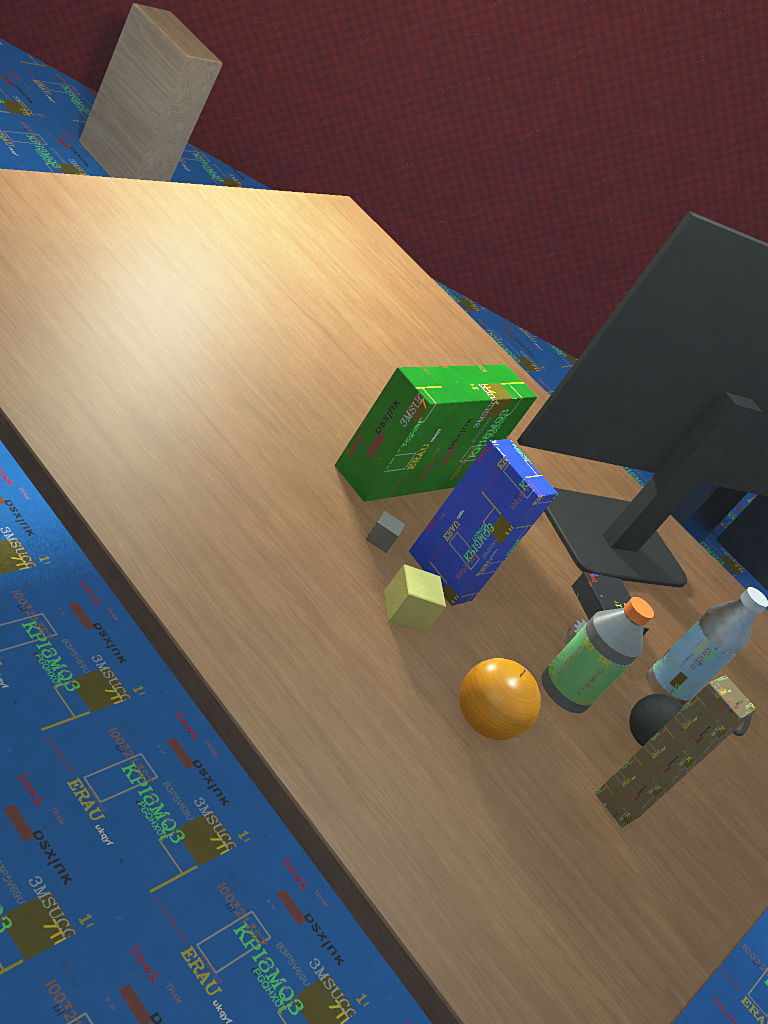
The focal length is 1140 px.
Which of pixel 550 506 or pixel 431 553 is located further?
pixel 550 506

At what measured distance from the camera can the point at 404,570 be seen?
1242 millimetres

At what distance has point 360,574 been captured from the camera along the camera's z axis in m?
1.275

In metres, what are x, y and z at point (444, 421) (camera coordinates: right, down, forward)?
(0.072, -0.108, 1.352)

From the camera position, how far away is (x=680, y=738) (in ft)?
3.704

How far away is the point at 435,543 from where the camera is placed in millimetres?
1325

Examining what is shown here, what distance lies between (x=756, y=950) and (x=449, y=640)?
4.908 ft

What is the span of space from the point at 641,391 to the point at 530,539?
0.249m

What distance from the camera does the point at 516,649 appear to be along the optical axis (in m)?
1.322

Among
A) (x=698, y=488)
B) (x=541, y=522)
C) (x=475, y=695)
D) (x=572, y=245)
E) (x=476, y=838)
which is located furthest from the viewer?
(x=572, y=245)

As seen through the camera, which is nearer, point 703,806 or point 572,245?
point 703,806

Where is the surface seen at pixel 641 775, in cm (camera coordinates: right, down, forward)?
(26.3, 26.9, 116.3)

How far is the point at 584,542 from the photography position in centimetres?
156.6

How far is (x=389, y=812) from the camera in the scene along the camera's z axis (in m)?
1.038

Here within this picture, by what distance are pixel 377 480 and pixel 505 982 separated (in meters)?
0.602

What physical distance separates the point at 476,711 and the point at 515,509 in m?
0.232

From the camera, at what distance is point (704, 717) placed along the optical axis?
1.109 meters
